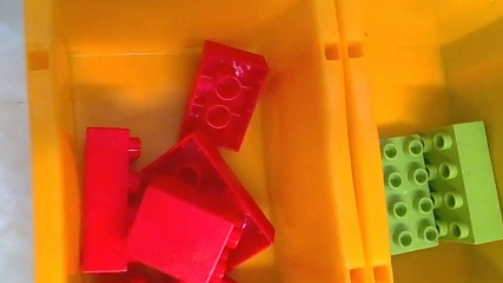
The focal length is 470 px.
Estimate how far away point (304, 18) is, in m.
0.19
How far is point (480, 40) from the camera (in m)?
0.25
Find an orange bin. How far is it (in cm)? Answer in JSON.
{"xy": [116, 37], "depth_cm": 21.8}
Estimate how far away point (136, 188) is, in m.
0.21
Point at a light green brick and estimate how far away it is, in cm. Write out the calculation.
Position in the image: (456, 151)
Opposite edges: (451, 126), (473, 243)
Size in the image = sqrt((473 - 451)^2 + (243 - 126)^2) = 119 px
True size: about 6.2 cm
Depth = focal length * true size / size in the image = 470 * 6.2 / 119 = 24.5 cm
